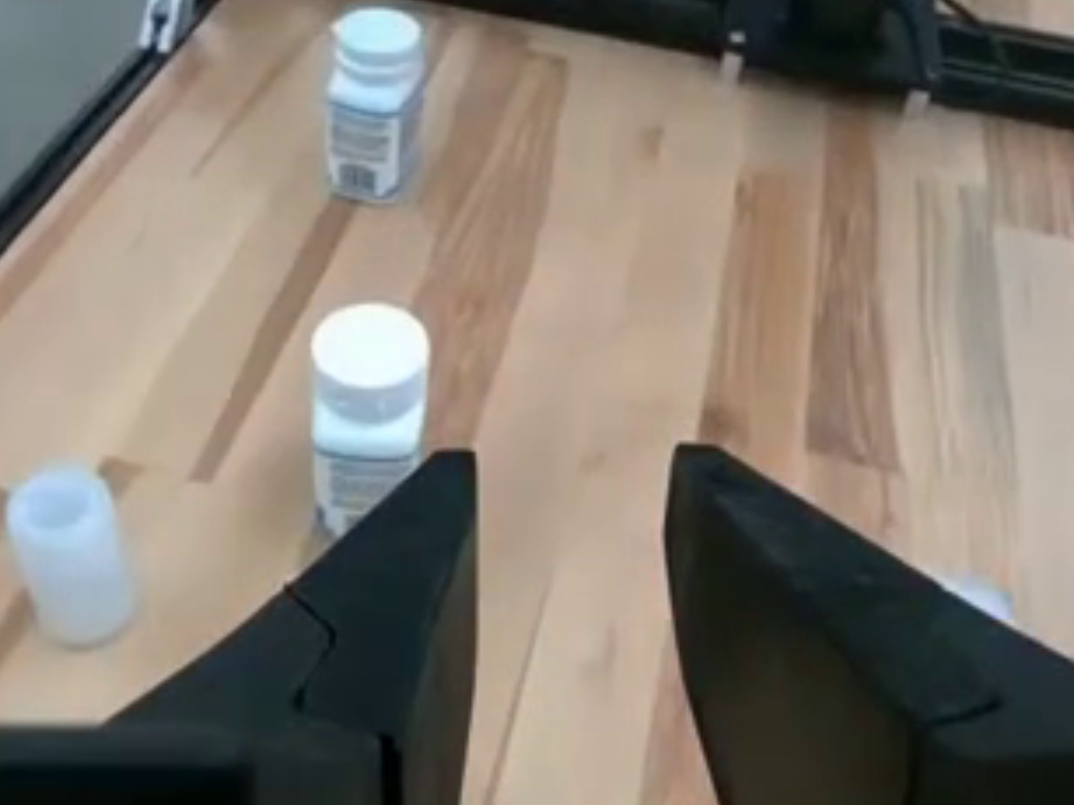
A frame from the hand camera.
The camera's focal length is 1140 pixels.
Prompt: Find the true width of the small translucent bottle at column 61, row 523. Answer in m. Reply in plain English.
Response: Width-wise, the small translucent bottle at column 61, row 523 comes in at 0.030 m.

